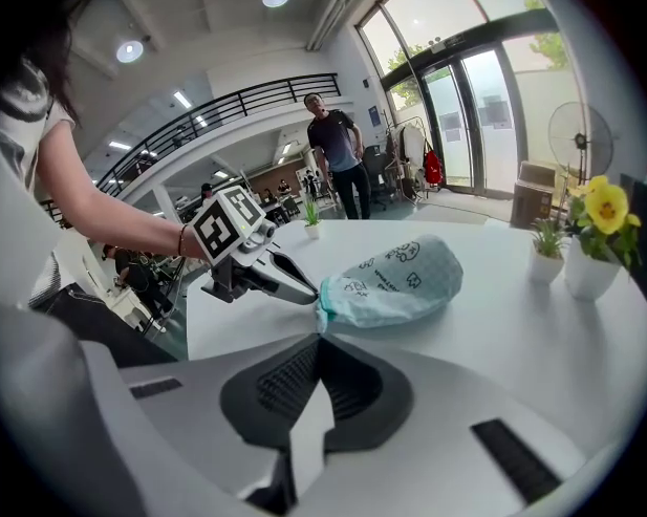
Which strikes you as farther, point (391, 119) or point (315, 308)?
point (391, 119)

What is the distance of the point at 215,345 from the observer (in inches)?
9.21

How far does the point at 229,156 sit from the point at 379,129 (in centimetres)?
401.0

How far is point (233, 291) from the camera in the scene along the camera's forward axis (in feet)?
0.716

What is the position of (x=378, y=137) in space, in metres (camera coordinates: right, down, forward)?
(1.295, -2.830, 3.061)

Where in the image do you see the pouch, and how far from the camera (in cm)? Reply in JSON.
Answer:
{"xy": [400, 278], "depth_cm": 18.6}

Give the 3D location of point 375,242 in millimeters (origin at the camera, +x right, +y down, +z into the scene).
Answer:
(124, -37, 363)

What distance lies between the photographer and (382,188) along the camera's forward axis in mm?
2556

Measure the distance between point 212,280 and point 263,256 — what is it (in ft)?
0.358

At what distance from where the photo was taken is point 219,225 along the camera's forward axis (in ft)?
0.522

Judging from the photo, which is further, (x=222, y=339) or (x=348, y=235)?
(x=348, y=235)

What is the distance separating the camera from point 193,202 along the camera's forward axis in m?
3.267

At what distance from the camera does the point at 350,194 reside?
220.0 cm

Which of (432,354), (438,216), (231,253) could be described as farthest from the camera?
(438,216)

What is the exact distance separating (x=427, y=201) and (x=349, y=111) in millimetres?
3148

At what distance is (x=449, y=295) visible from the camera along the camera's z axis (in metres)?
0.157

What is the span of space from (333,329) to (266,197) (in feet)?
18.034

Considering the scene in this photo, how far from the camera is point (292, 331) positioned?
0.724 feet
